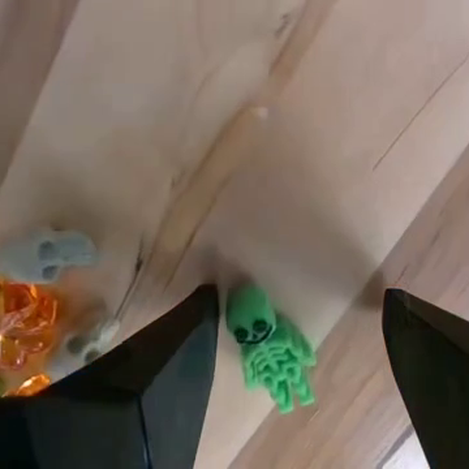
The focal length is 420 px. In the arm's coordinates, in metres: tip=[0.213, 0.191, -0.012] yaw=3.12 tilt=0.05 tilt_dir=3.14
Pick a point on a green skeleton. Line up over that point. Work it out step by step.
Green skeleton: pixel (276, 351)
Going straight down, the gripper lands at: (306, 305)
Gap right in the image: about -0.009 m
Gap up in the image: about -0.007 m
Image right, in the arm's axes = (cos(yaw), sin(yaw)) = (cos(3.12), sin(3.12)) = (-1.000, 0.022)
Image up, in the arm's axes = (-sin(yaw), cos(yaw)) = (-0.022, -1.000)
Move = gap right * image right + gap up * image up = -0.009 * (-1.000, 0.022) + (-0.007) * (-0.022, -1.000) = (0.009, 0.007) m
Goal = tip + move = (0.213, 0.191) + (0.009, 0.007) = (0.222, 0.198) m
Distance to move = sqrt(0.009^2 + 0.007^2) = 0.011 m
Lined up to begin with (within 0.02 m)? 0.011 < 0.02, so yes
